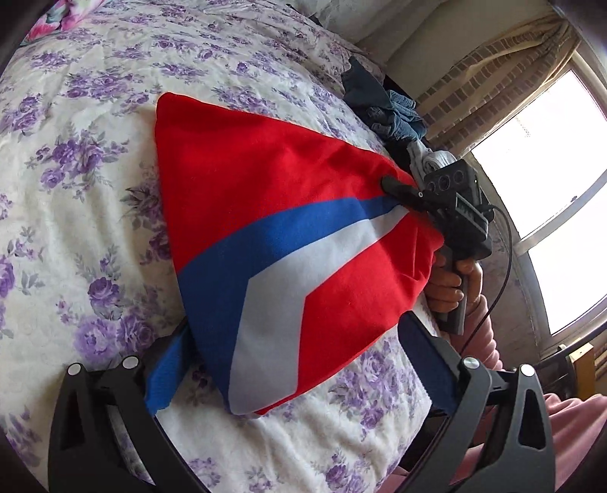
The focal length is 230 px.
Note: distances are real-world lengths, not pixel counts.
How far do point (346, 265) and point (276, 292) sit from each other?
0.147 ft

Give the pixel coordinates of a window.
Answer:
(549, 189)

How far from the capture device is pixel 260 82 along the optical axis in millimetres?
257

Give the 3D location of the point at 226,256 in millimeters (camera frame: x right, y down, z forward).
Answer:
(-33, 3, 99)

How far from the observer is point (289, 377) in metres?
0.09

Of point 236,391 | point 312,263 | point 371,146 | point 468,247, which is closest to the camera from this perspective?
point 236,391

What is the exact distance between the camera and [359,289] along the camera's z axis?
12.1cm

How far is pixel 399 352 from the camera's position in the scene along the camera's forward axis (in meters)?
0.17

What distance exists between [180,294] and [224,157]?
0.263 feet

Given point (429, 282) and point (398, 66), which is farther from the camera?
point (398, 66)

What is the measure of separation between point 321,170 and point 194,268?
0.357 ft

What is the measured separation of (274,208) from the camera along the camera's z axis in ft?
0.38

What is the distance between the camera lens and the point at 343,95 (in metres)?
0.58

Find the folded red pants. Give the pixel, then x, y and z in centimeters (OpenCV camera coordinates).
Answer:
(288, 242), at (-0.6, -0.3, 11.0)

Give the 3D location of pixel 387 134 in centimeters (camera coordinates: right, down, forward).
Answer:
(21.6, -28.7, 50.3)

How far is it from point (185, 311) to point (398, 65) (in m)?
1.19

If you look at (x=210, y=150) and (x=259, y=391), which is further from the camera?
(x=210, y=150)

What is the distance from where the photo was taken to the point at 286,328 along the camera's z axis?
0.310 feet

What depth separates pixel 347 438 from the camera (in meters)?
0.10

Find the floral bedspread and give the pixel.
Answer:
[76, 189]
